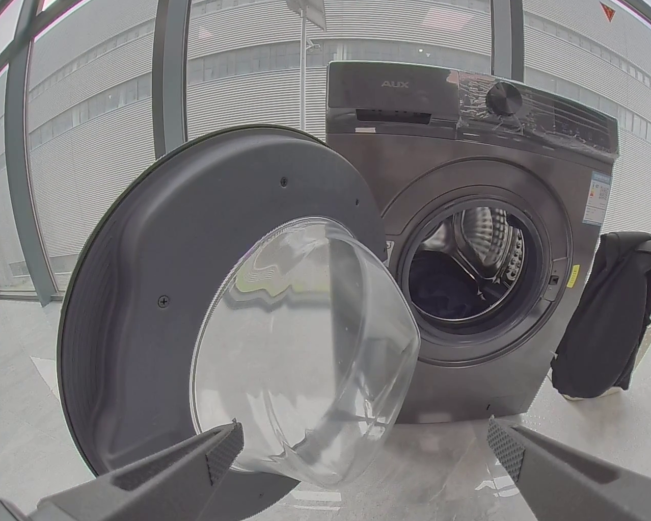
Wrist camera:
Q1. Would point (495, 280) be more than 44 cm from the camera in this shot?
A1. yes

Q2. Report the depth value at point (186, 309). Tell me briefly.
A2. Roughly 16.2 cm.

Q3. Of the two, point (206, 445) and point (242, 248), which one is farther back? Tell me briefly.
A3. The more distant is point (242, 248).

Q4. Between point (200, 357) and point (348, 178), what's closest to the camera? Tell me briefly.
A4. That's point (200, 357).

